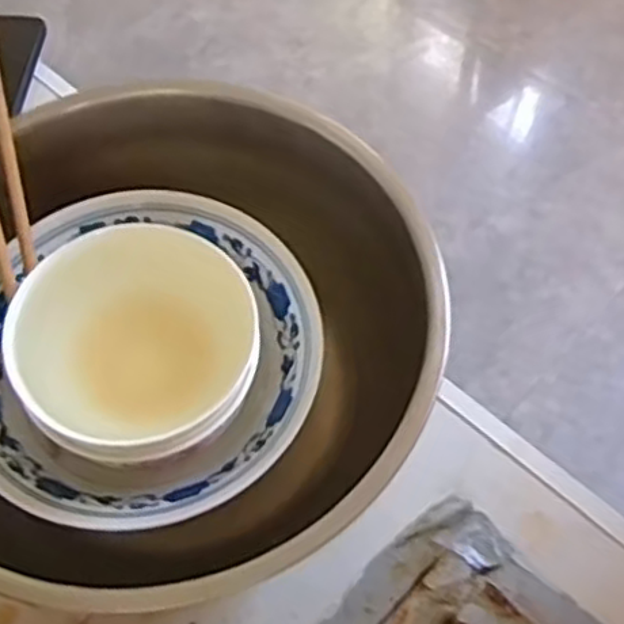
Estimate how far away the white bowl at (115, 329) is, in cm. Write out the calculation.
Edge pixels: (1, 344), (260, 344)
Actual span ≈ 13.6 cm
Span in pixels = 260 - 1 = 259 px
Focal length ≈ 840 px
Distance from the camera = focal length · actual span / span in pixels = 840 · 13.6 / 259 = 44.1 cm
